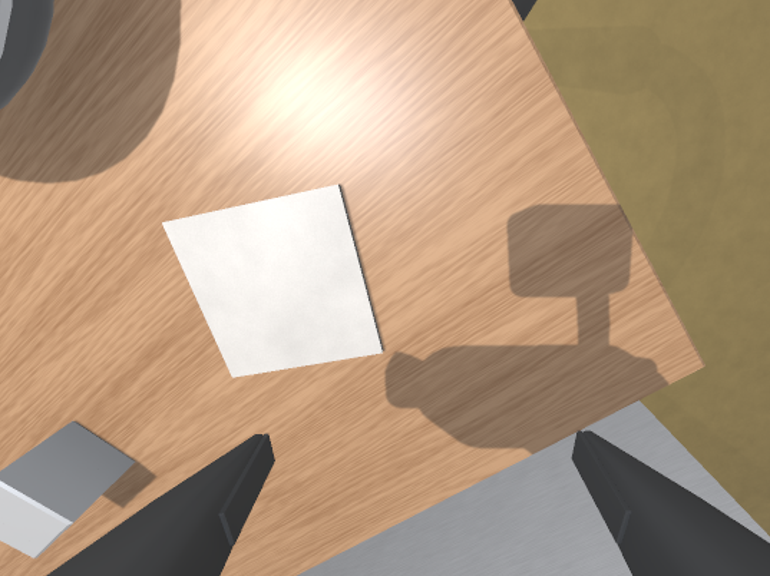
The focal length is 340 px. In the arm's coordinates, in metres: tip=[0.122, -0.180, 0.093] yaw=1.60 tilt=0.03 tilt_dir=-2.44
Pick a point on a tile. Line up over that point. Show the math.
Tile: at (278, 281)
Where the gripper would land: (423, 319)
Gap right in the picture ~ -0.075 m
Gap up in the picture ~ 0.024 m
Picture right, in the arm's axes = (cos(yaw), sin(yaw)) = (cos(1.60), sin(1.60)) = (-0.029, 1.000)
Picture up, in the arm's axes = (-sin(yaw), cos(yaw)) = (-1.000, -0.029)
Move = gap right * picture right + gap up * picture up = -0.075 * (-0.029, 1.000) + 0.024 * (-1.000, -0.029) = (-0.022, -0.076) m
New position = tip + move = (0.122, -0.180) + (-0.022, -0.076) = (0.100, -0.256) m
Distance to move = sqrt((-0.022)**2 + (-0.076)**2) = 0.079 m
Already lined up (within 0.02 m)? 0.079 >= 0.02, so no
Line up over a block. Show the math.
Block: at (46, 489)
Where the gripper would land: (423, 319)
Gap right in the picture ~ -0.214 m
Gap up in the picture ~ -0.086 m
Picture right, in the arm's axes = (cos(yaw), sin(yaw)) = (cos(1.60), sin(1.60)) = (-0.029, 1.000)
Picture up, in the arm's axes = (-sin(yaw), cos(yaw)) = (-1.000, -0.029)
Move = gap right * picture right + gap up * picture up = -0.214 * (-0.029, 1.000) + (-0.086) * (-1.000, -0.029) = (0.092, -0.212) m
New position = tip + move = (0.122, -0.180) + (0.092, -0.212) = (0.214, -0.392) m
Distance to move = sqrt(0.092**2 + (-0.212)**2) = 0.231 m
Already lined up (within 0.02 m)? 0.231 >= 0.02, so no
